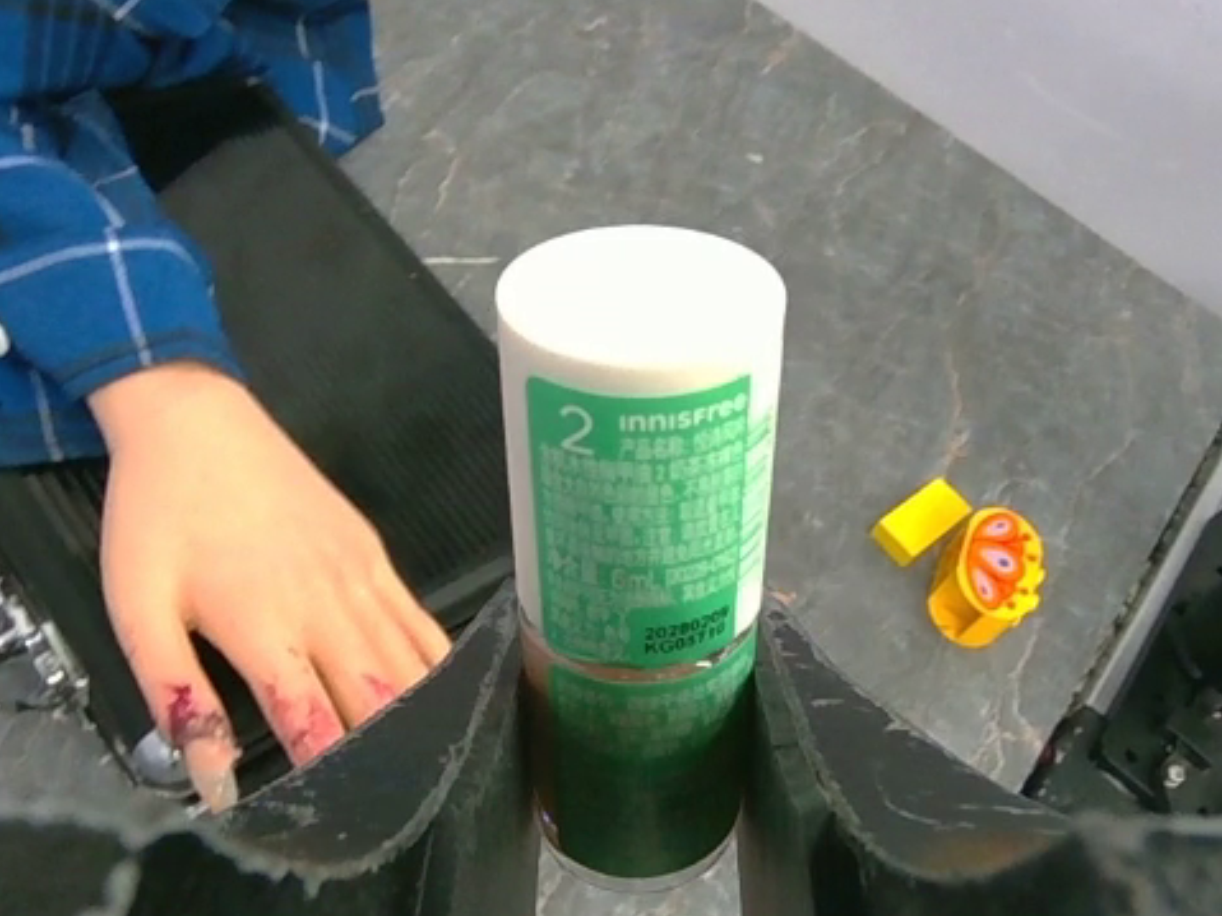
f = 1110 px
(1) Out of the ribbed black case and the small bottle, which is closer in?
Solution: small bottle
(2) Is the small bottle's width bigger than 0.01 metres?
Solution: yep
